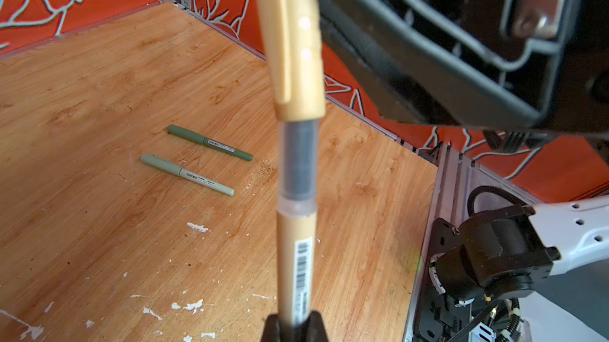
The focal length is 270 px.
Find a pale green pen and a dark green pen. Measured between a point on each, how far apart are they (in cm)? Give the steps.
Pale green pen: pixel (155, 160), depth ≈ 38.8 cm
Dark green pen: pixel (182, 132), depth ≈ 42.9 cm
Gap across the image ≈ 4.9 cm
Depth gap = 42.9 - 38.8 = 4.1 cm
Distance = √(gap across the image² + depth gap²) = √(4.9² + 4.1²) = 6.4 cm
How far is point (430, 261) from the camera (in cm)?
41.7
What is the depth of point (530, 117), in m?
0.074
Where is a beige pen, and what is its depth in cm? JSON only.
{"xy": [289, 15], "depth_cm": 5.9}
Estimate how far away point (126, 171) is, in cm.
37.6
